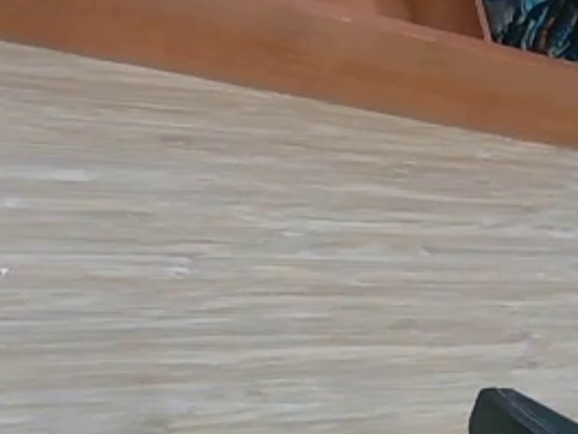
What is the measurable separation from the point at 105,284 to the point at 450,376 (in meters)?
0.14

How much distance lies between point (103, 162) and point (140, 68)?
0.05m

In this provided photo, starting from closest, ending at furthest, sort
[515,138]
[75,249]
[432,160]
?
[75,249] → [432,160] → [515,138]

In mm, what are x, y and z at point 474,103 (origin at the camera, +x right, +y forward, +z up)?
(81, 387, 49)

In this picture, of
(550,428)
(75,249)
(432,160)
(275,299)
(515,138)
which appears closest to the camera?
(550,428)

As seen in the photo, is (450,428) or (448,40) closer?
(450,428)

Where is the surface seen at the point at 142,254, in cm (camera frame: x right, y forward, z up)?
(-5.2, 30.3, -1.3)

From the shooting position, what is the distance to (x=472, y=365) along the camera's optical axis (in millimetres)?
340

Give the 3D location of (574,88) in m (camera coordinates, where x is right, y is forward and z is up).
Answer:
(0.124, 0.385, 0.055)

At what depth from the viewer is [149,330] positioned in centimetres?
29.0

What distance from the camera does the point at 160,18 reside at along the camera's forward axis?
0.32 m

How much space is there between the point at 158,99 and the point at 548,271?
0.18 m

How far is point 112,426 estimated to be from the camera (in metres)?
0.27

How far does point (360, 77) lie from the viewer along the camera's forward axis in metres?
0.36

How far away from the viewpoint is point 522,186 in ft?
1.32

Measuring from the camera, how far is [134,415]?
0.27 m

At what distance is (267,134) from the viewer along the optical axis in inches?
13.93

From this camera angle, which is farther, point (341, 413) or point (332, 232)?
point (332, 232)

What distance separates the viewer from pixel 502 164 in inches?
15.89

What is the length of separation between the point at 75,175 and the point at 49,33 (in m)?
0.06

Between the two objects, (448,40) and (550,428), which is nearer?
(550,428)

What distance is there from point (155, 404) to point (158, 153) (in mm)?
99

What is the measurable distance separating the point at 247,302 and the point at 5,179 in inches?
3.76
